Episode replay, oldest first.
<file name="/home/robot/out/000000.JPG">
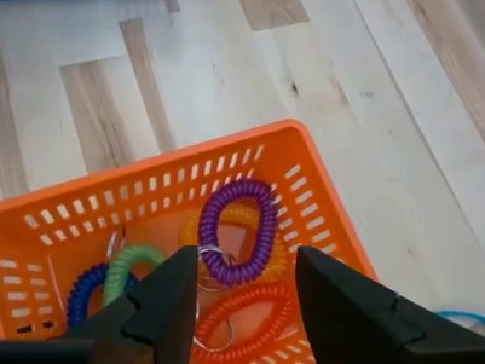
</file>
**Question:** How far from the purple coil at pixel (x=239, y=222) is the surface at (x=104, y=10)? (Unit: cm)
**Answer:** 17

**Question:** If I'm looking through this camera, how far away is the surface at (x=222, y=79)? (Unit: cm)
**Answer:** 26

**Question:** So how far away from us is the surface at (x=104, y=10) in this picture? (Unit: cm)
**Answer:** 26

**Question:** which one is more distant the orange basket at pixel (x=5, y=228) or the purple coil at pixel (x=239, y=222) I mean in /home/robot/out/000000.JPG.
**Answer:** purple coil

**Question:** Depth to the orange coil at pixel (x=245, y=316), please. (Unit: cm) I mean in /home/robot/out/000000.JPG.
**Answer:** 21

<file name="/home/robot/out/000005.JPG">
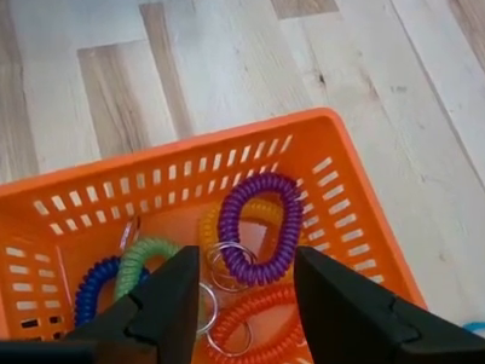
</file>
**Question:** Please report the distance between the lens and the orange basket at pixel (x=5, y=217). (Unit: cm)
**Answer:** 14

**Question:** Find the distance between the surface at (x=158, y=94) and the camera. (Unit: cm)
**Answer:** 23

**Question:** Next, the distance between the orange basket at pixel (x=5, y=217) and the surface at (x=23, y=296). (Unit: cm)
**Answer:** 3

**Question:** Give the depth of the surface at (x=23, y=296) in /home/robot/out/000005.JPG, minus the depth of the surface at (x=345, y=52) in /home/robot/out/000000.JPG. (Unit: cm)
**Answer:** -15

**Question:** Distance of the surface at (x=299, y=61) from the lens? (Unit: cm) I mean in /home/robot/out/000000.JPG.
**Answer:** 28

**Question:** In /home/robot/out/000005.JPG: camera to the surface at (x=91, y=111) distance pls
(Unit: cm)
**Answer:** 22

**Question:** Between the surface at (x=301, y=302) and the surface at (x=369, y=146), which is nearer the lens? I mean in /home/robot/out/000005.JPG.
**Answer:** surface at (x=301, y=302)

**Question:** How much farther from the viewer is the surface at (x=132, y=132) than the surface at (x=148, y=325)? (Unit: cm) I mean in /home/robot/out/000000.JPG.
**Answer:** 17

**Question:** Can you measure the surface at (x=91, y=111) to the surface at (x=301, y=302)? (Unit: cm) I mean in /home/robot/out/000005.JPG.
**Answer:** 17

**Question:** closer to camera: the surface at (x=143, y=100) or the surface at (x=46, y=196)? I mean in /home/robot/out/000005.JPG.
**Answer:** surface at (x=46, y=196)

